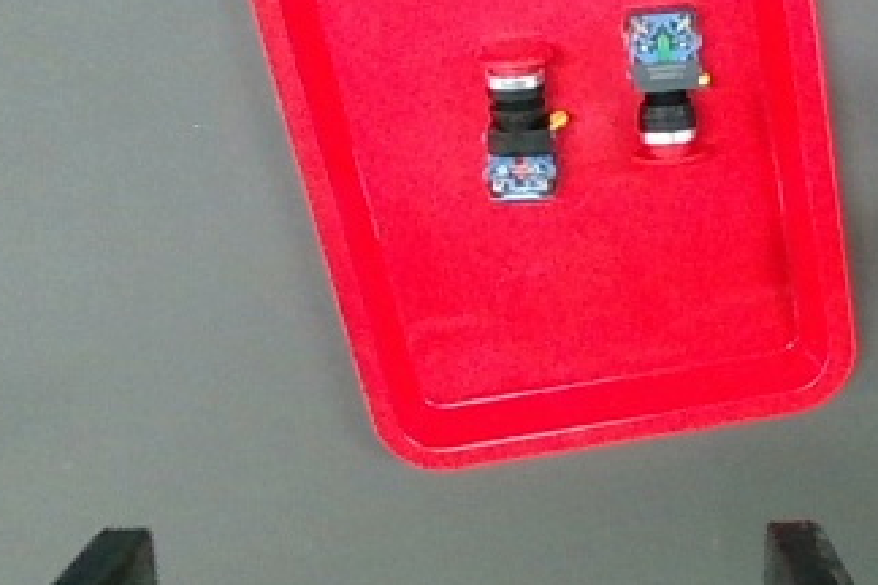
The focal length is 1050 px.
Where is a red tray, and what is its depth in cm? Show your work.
Pixel: (665, 296)
Endpoints: (305, 182), (820, 73)
Apparent size = √((820 - 305)² + (182 - 73)²) = 526 px
Real size ≈ 26.3 cm
Depth = focal length · real size / apparent size = 1050 · 26.3 / 526 = 52.5 cm
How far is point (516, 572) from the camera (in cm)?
63.9
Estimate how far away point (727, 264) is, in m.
0.57
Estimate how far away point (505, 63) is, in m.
0.52
